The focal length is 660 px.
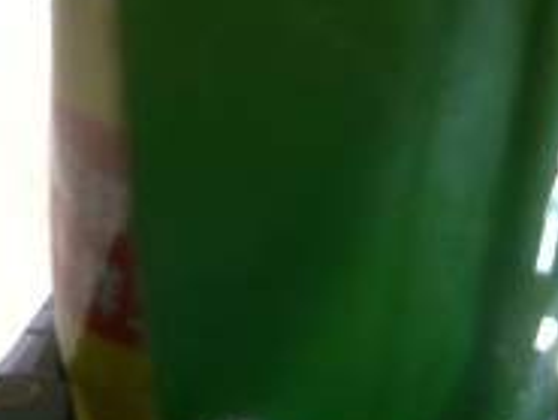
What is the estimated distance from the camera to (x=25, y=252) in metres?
0.49

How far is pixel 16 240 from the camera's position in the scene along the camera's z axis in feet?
1.50

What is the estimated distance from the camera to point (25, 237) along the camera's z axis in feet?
1.54

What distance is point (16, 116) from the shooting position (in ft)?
1.15

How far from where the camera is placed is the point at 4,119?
1.120 ft

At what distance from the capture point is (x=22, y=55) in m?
0.32
